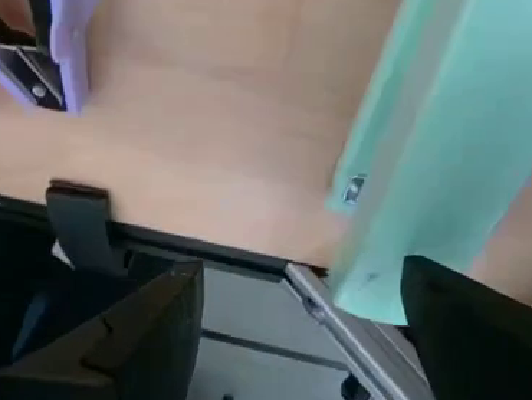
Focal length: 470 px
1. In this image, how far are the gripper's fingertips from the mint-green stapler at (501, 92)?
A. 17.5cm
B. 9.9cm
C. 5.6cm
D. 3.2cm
C. 5.6cm
